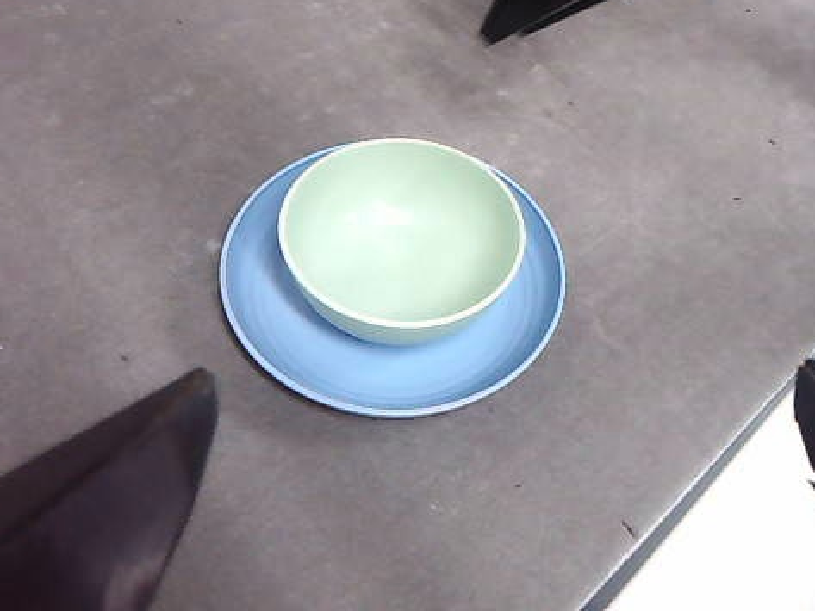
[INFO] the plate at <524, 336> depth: 45.6 centimeters
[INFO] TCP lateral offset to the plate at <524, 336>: 0.8 centimeters to the right
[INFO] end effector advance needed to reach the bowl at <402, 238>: 35.8 centimeters
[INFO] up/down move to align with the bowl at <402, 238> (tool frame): 12.9 centimeters down
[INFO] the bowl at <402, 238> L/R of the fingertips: left
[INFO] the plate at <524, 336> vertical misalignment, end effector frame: 16.4 centimeters down
